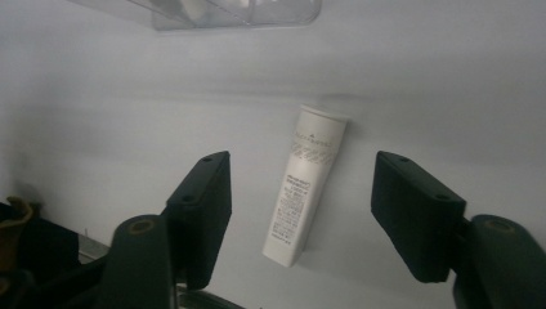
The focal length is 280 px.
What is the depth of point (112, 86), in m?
0.23
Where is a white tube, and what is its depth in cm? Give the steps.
Position in the image: (321, 125)
Edge pixels: (282, 182), (321, 192)
Size in the image = √((321 - 282)² + (192 - 182)²) = 40 px
True size ≈ 2.1 cm
Distance from the camera = focal length × true size / size in the image = 280 × 2.1 / 40 = 14.7 cm
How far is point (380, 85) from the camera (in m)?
0.14
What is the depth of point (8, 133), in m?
0.31
